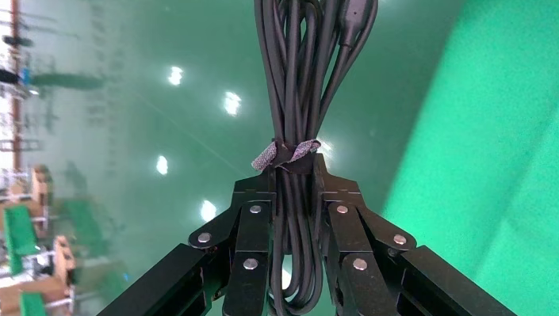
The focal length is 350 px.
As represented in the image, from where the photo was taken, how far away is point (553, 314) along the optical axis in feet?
1.018

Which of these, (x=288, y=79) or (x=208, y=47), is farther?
(x=208, y=47)

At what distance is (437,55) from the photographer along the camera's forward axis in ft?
1.168

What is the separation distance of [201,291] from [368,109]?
35.5 centimetres

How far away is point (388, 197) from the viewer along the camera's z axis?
409 mm

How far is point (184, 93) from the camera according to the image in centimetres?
71.9

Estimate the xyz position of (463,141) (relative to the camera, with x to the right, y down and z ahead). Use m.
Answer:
(0.184, -0.017, 0.347)

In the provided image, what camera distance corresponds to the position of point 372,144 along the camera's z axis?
1.368 feet

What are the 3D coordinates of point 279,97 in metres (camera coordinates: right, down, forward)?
(0.000, -0.026, 0.147)

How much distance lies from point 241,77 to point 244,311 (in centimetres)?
53.2

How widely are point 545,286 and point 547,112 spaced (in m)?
0.157

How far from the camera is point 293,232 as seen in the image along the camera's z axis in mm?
154

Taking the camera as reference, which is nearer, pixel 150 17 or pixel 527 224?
pixel 527 224

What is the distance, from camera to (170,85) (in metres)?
0.757

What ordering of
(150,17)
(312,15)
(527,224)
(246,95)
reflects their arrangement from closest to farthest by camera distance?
(312,15) → (527,224) → (246,95) → (150,17)

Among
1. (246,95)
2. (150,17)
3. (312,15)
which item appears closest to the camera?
(312,15)

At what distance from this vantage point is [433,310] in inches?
3.65

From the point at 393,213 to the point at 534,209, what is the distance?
0.136m

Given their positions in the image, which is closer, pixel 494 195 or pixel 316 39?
pixel 316 39

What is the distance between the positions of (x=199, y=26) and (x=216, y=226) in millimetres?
620

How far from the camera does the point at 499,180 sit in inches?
12.93

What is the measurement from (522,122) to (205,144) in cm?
51.6

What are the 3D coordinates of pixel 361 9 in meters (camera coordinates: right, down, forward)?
(0.032, -0.059, 0.137)
